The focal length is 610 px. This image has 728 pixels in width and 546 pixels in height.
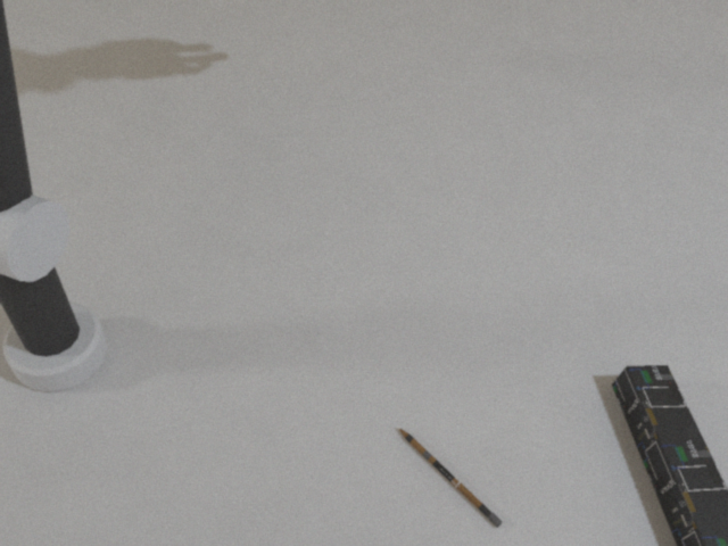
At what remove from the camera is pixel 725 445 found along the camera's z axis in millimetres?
610

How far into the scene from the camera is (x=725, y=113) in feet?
3.382

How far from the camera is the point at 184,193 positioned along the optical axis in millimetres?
759

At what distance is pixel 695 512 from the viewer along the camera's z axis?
520mm

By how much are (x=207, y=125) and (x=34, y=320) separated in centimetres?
42.3

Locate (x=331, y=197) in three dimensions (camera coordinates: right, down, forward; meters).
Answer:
(-0.042, -0.097, 0.785)

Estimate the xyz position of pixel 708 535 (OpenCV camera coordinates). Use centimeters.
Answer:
(28.6, 21.8, 50.8)

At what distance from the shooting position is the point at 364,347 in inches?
25.15

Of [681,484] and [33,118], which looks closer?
[681,484]

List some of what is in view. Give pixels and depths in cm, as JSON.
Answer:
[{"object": "pencil", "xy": [452, 479], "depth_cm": 54.8}]

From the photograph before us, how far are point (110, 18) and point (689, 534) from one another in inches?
41.95

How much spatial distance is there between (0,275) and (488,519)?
1.461ft

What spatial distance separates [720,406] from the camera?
2.100ft

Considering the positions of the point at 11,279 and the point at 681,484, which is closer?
the point at 11,279

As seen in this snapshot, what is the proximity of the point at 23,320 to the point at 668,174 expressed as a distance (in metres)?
0.848

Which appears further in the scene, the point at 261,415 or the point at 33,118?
the point at 33,118

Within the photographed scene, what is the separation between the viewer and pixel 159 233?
711 millimetres

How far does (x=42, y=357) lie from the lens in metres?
0.551
